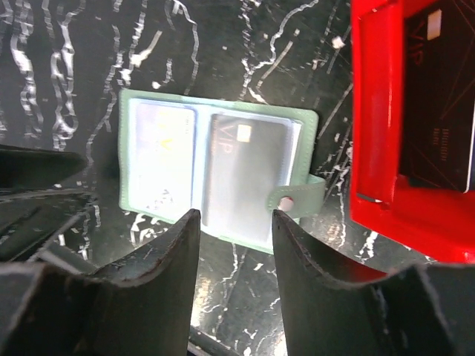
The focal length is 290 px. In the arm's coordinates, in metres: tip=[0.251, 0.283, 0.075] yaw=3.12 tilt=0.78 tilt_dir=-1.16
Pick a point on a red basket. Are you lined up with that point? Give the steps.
Red basket: pixel (431, 220)
Where the gripper would land, going straight down: (268, 196)
Offset right in the image ≈ 0.088 m
Offset up in the image ≈ 0.004 m
Image right, in the arm's axes = (cos(yaw), sin(yaw)) = (cos(3.12), sin(3.12)) = (-1.000, 0.022)
Image up, in the arm's axes = (-sin(yaw), cos(yaw)) = (-0.022, -1.000)
Move = offset right × image right + offset up × image up = 0.088 × (-1.000, 0.022) + 0.004 × (-0.022, -1.000) = (-0.088, -0.002) m
Target = tip + move = (0.251, 0.283) + (-0.088, -0.002) = (0.163, 0.281) m
Length of the move = √((-0.088)² + (-0.002)²) = 0.088 m
Lined up (within 0.02 m)? 0.088 ≥ 0.02, so no
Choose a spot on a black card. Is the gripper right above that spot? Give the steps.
Black card: pixel (249, 152)
Where the gripper would land, going straight down: (268, 196)
Offset right in the image ≈ -0.014 m
Offset up in the image ≈ 0.030 m
Image right, in the arm's axes = (cos(yaw), sin(yaw)) = (cos(3.12), sin(3.12)) = (-1.000, 0.022)
Image up, in the arm's axes = (-sin(yaw), cos(yaw)) = (-0.022, -1.000)
Move = offset right × image right + offset up × image up = -0.014 × (-1.000, 0.022) + 0.030 × (-0.022, -1.000) = (0.013, -0.030) m
Target = tip + move = (0.251, 0.283) + (0.013, -0.030) = (0.264, 0.253) m
Length of the move = √(0.013² + (-0.030)²) = 0.033 m
Lined up (within 0.02 m)? 0.033 ≥ 0.02, so no
